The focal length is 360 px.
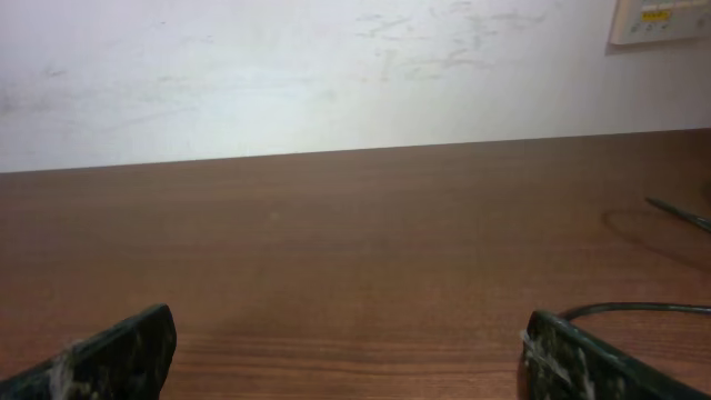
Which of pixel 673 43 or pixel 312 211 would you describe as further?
pixel 673 43

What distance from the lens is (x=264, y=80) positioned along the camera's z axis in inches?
22.70

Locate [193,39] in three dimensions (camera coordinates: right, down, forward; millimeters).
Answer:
(-244, -244, 550)

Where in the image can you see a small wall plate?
(661, 17)

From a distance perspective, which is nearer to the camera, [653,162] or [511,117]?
[653,162]

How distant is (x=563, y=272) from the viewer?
0.333 meters

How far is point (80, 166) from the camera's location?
0.677m

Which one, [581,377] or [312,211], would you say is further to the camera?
[312,211]

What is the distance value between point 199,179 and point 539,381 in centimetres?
58.0

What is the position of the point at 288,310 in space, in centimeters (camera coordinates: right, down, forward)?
(-5.8, 10.1, 32.6)

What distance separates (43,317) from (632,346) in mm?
513

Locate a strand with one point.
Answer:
(638, 308)

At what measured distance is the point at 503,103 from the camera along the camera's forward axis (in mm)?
572

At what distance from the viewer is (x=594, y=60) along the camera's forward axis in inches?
20.92

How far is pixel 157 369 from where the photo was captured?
8.7cm

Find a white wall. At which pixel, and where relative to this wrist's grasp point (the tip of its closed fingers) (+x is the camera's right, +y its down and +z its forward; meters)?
[332, 67], offset (-0.031, -0.239, 0.465)

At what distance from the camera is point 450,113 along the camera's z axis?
58.6cm

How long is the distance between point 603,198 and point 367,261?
301 mm

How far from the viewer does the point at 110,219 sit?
1.637ft

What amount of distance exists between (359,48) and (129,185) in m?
0.433
